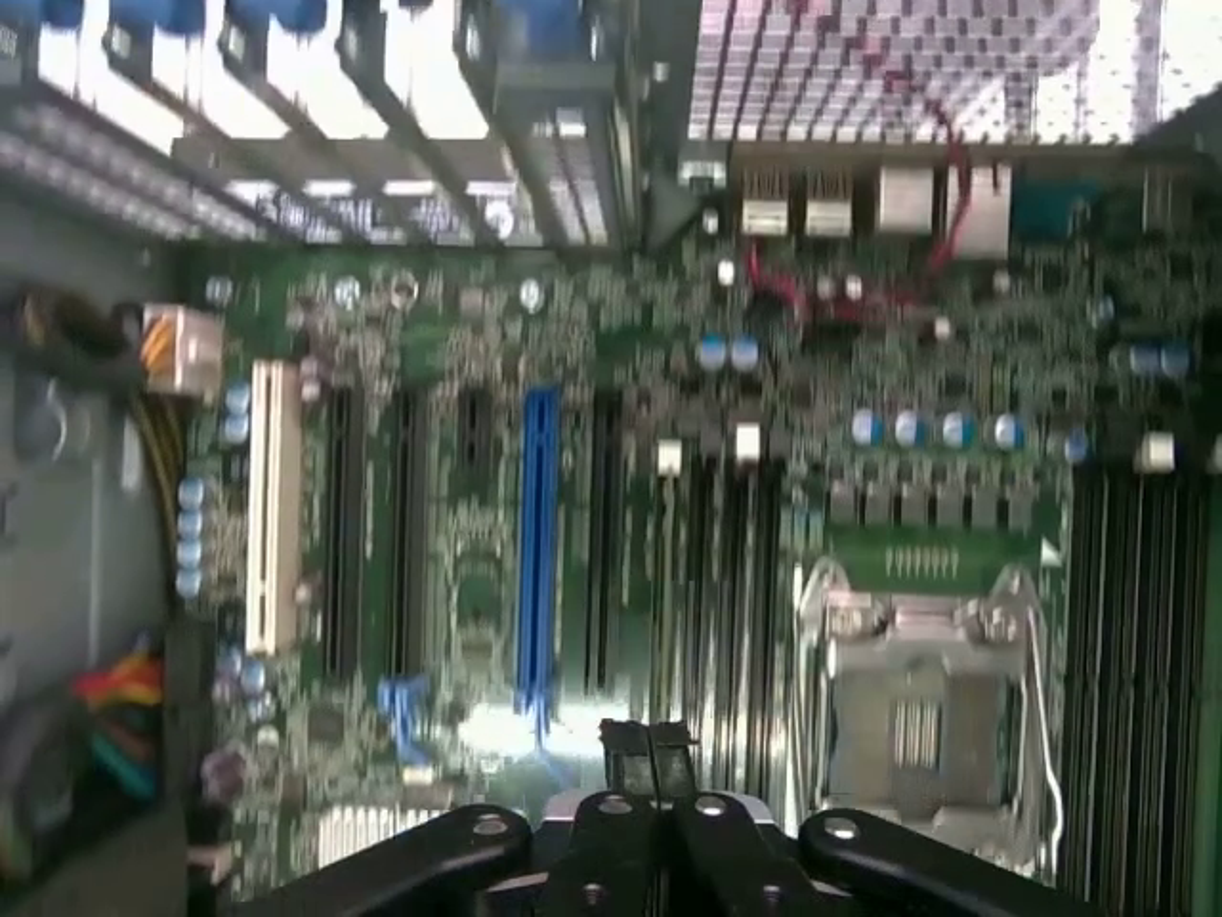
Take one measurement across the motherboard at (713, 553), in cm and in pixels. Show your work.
True size ≈ 27.4 cm
Endpoints: (178, 567), (1069, 544)
Size in pixels = √((1069 - 178)² + (567 - 544)²) = 891 px
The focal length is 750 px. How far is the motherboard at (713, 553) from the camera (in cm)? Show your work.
Depth = focal length × true size / size in pixels = 750 × 27.4 / 891 = 23.1 cm
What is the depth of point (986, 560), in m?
0.225
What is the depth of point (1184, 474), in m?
0.214
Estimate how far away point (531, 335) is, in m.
0.233
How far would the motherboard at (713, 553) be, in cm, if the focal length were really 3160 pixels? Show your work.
Depth = focal length × true size / size in pixels = 3160 × 27.4 / 891 = 97.2 cm
